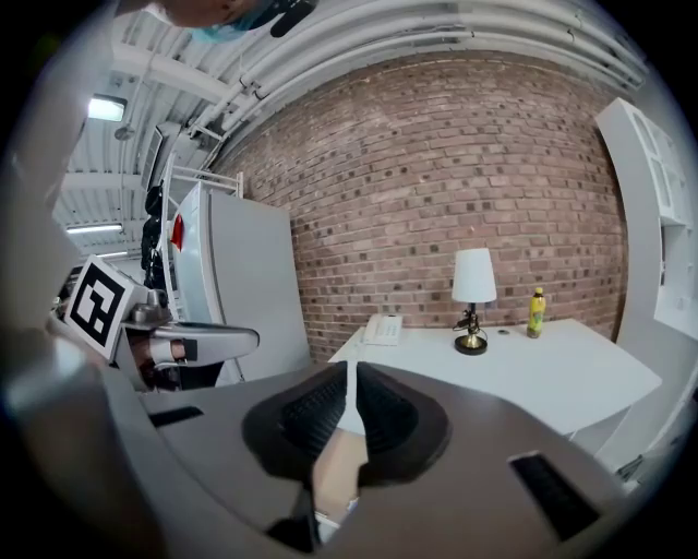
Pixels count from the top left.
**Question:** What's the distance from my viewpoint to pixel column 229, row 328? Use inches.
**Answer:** About 5.3 in.

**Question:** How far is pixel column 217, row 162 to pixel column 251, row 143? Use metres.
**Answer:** Somewhere around 0.744 m.

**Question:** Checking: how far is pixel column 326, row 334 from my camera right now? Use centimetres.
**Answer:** Around 102.2 cm.

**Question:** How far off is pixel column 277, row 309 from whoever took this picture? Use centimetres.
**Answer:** It's about 81.2 cm away.

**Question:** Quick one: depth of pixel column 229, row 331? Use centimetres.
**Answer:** About 12.9 cm.

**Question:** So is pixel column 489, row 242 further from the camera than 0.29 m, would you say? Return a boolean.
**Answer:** true

